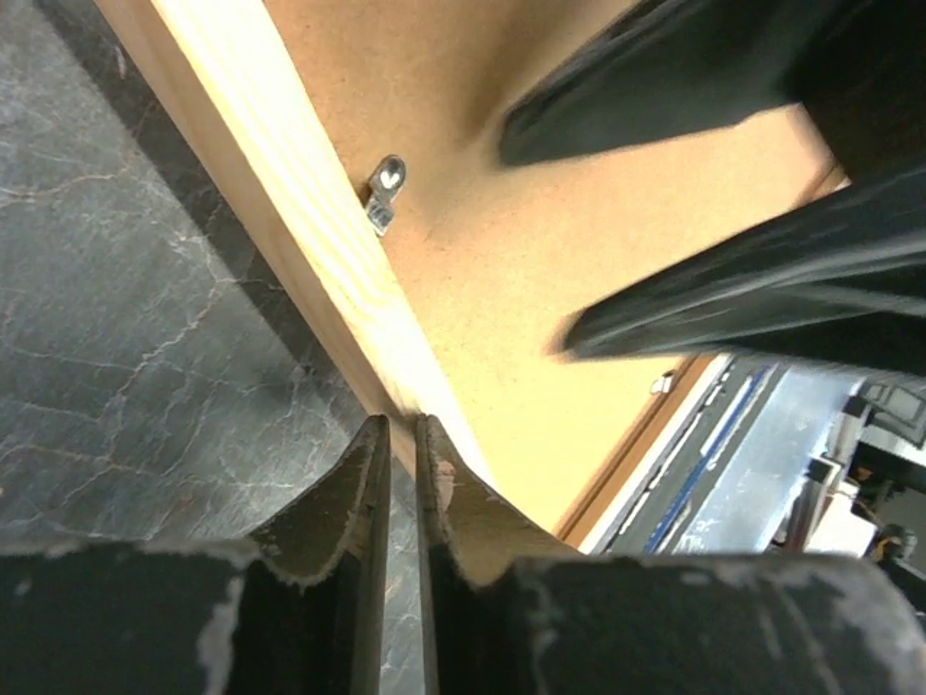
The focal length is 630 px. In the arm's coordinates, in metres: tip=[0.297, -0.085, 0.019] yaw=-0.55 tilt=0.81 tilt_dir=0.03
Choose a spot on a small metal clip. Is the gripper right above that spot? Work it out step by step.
Small metal clip: pixel (387, 180)
Where the gripper would land: (359, 401)
Gap right in the image ≈ 0.001 m
Gap up in the image ≈ 0.057 m
Image right, in the arm's axes = (cos(yaw), sin(yaw)) = (cos(-0.55), sin(-0.55)) = (0.853, -0.523)
Image up, in the arm's axes = (-sin(yaw), cos(yaw)) = (0.523, 0.853)
Move = gap right × image right + gap up × image up = 0.001 × (0.853, -0.523) + 0.057 × (0.523, 0.853) = (0.031, 0.048) m
Target = tip + move = (0.297, -0.085) + (0.031, 0.048) = (0.328, -0.037) m
Length of the move = √(0.031² + 0.048²) = 0.057 m
Lined up (within 0.02 m)? 0.057 ≥ 0.02, so no
